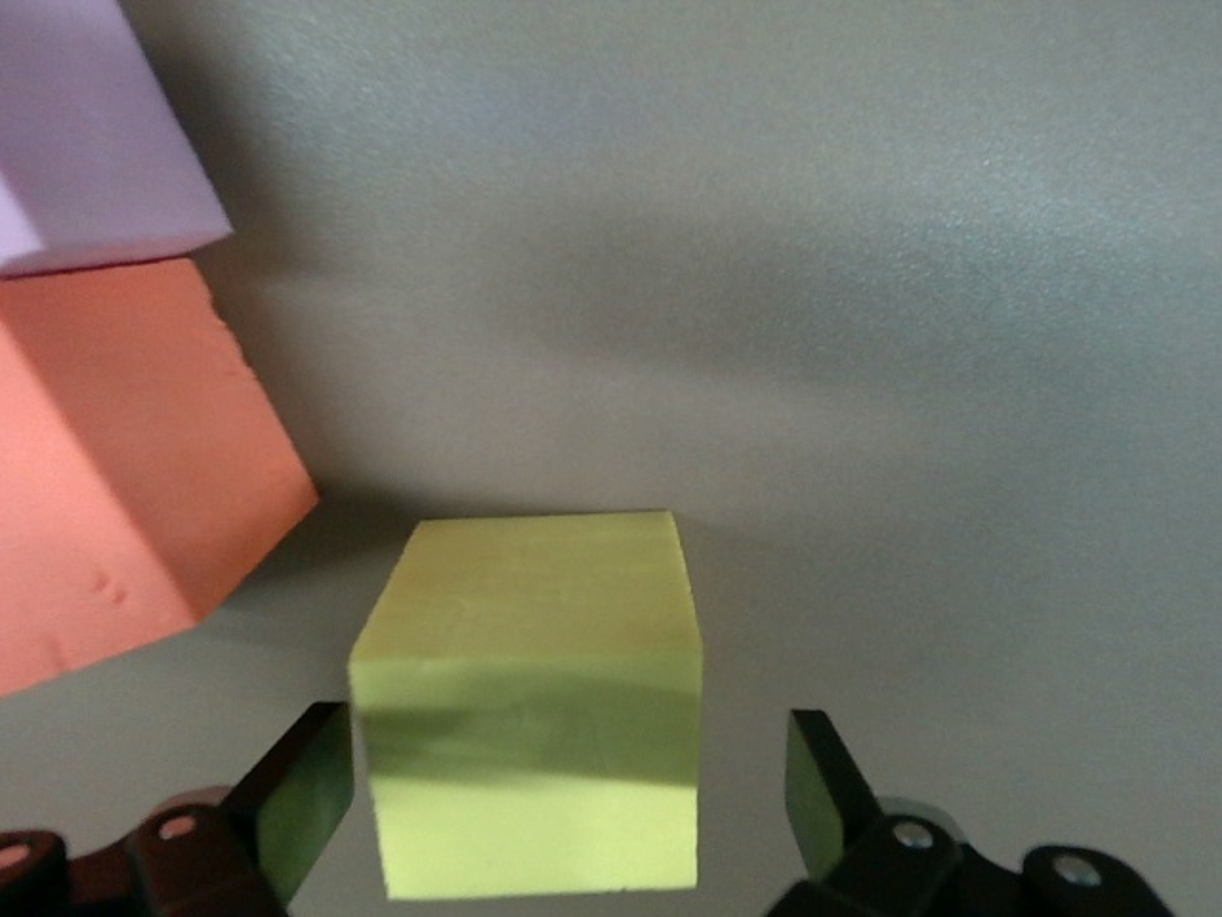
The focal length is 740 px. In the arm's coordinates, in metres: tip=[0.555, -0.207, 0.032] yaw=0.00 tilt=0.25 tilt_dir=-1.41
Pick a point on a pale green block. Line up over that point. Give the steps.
Pale green block: pixel (524, 669)
Spot straight below the gripper: (570, 746)
Gap right in the image ≈ -0.006 m
Gap up in the image ≈ 0.036 m
Image right, in the arm's axes = (cos(yaw), sin(yaw)) = (cos(0.00), sin(0.00)) = (1.000, 0.000)
Image up, in the arm's axes = (-sin(yaw), cos(yaw)) = (0.000, 1.000)
Move = gap right * image right + gap up * image up = -0.006 * (1.000, 0.000) + 0.036 * (0.000, 1.000) = (-0.006, 0.036) m
New position = tip + move = (0.555, -0.207) + (-0.006, 0.036) = (0.549, -0.171) m
Distance to move = sqrt((-0.006)^2 + 0.036^2) = 0.036 m
Lined up to begin with (within 0.02 m)? 0.036 >= 0.02, so no
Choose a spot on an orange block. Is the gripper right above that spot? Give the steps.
Orange block: pixel (155, 476)
Spot straight below the gripper: (570, 746)
Gap right in the image ≈ -0.069 m
Gap up in the image ≈ 0.070 m
Image right, in the arm's axes = (cos(yaw), sin(yaw)) = (cos(0.00), sin(0.00)) = (1.000, 0.000)
Image up, in the arm's axes = (-sin(yaw), cos(yaw)) = (0.000, 1.000)
Move = gap right * image right + gap up * image up = -0.069 * (1.000, 0.000) + 0.070 * (0.000, 1.000) = (-0.069, 0.070) m
New position = tip + move = (0.555, -0.207) + (-0.069, 0.070) = (0.486, -0.137) m
Distance to move = sqrt((-0.069)^2 + 0.070^2) = 0.098 m
Lined up (within 0.02 m)? 0.098 >= 0.02, so no
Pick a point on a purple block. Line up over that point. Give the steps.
Purple block: pixel (104, 182)
Spot straight below the gripper: (570, 746)
Gap right in the image ≈ -0.074 m
Gap up in the image ≈ 0.119 m
Image right, in the arm's axes = (cos(yaw), sin(yaw)) = (cos(0.00), sin(0.00)) = (1.000, 0.000)
Image up, in the arm's axes = (-sin(yaw), cos(yaw)) = (0.000, 1.000)
Move = gap right * image right + gap up * image up = -0.074 * (1.000, 0.000) + 0.119 * (0.000, 1.000) = (-0.074, 0.119) m
New position = tip + move = (0.555, -0.207) + (-0.074, 0.119) = (0.481, -0.088) m
Distance to move = sqrt((-0.074)^2 + 0.119^2) = 0.140 m
Lined up to begin with (within 0.02 m)? 0.140 >= 0.02, so no
